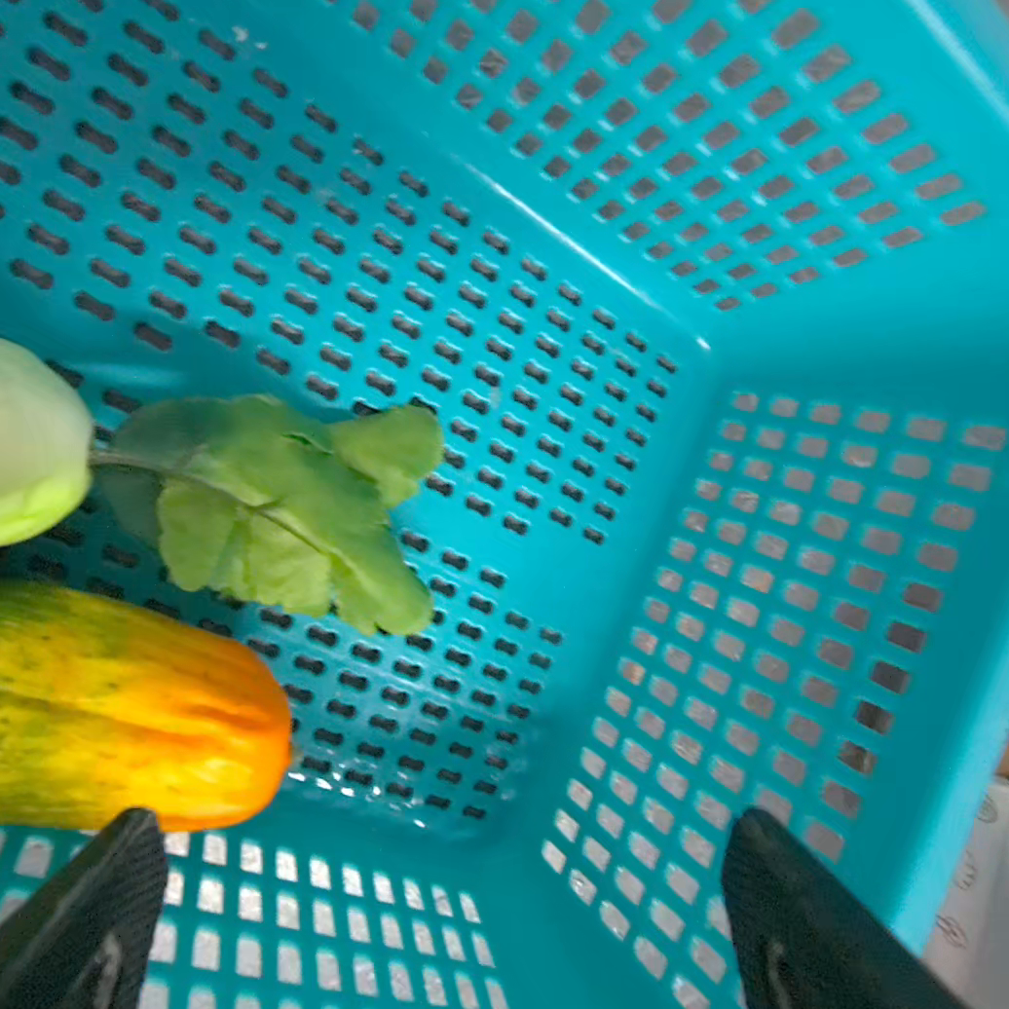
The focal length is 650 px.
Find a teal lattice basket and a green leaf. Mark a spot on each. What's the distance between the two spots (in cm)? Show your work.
Teal lattice basket: at (678, 192), depth: about 18.3 cm
Green leaf: at (263, 525), depth: about 16.7 cm
Gap in the image plane: about 14.1 cm
Depth gap = 18.3 - 16.7 = 1.6 cm
Distance = sqrt(gap in the image plane^2 + depth gap^2) = sqrt(14.1^2 + 1.6^2) = 14.2 cm
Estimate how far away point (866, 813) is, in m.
0.164
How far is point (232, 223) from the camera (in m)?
0.180
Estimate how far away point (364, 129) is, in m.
0.189
